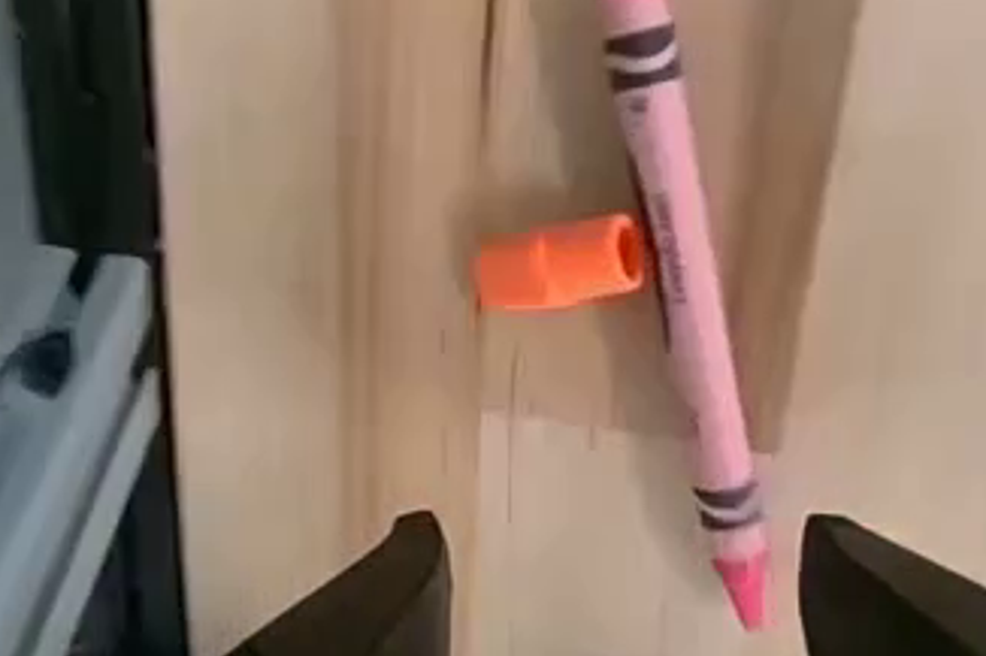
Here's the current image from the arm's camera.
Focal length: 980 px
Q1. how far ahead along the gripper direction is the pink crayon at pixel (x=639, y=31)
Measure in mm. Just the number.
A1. 29

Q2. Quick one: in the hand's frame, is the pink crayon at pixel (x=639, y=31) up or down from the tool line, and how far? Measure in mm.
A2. up: 55

